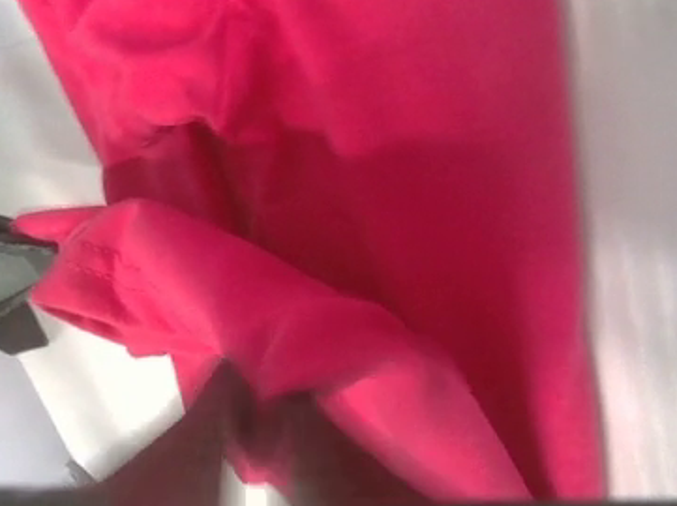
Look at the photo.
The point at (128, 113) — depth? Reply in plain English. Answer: Its depth is about 21.3 centimeters.
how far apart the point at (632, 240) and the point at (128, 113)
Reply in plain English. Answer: Roughly 14.2 centimeters.
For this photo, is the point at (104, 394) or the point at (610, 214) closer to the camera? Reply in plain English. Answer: Should be the point at (610, 214).
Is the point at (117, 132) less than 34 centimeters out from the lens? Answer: yes
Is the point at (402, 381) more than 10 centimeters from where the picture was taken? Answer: yes
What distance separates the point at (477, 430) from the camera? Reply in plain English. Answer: Somewhere near 17.1 centimeters.
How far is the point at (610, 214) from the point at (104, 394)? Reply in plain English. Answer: Roughly 47.3 centimeters.
